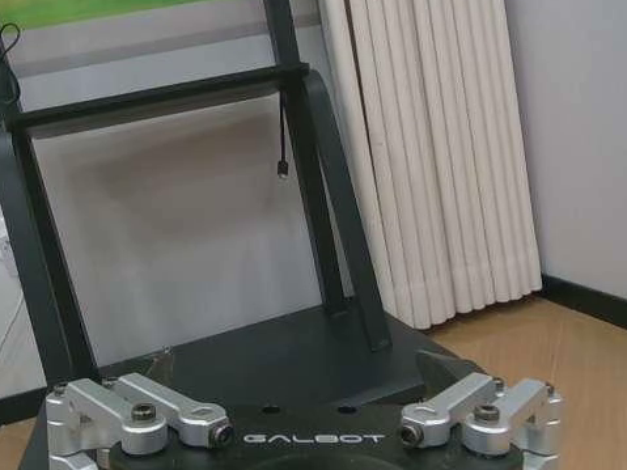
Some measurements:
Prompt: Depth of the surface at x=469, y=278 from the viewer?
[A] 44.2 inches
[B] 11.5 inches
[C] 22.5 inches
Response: A

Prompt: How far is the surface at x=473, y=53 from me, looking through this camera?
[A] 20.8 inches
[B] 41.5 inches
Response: B

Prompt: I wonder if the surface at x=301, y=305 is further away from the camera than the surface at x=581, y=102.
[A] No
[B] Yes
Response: B

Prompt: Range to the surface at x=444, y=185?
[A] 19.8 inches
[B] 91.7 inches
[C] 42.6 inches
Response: C

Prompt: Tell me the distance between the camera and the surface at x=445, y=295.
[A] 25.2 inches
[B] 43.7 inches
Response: B

